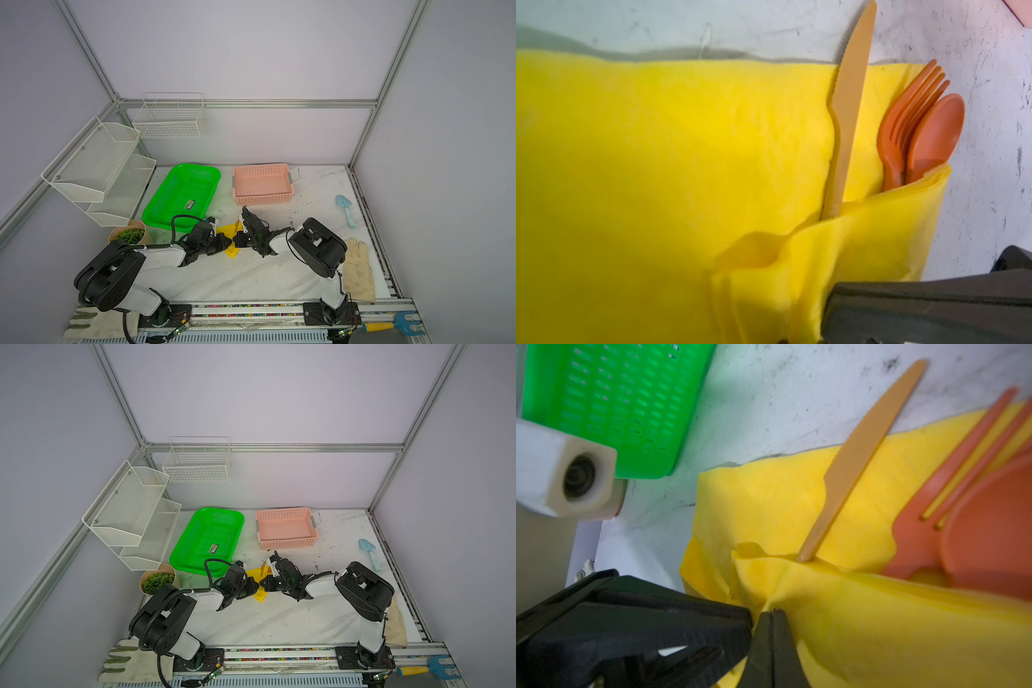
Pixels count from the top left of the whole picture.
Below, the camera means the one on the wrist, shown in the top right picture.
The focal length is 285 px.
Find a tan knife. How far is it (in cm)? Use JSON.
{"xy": [849, 100], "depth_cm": 11.0}
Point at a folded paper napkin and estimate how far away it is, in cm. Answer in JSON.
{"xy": [584, 210], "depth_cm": 6.2}
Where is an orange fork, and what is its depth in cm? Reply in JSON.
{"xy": [903, 123], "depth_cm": 13.4}
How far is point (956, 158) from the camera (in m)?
0.186
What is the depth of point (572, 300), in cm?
6.2
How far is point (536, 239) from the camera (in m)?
0.057
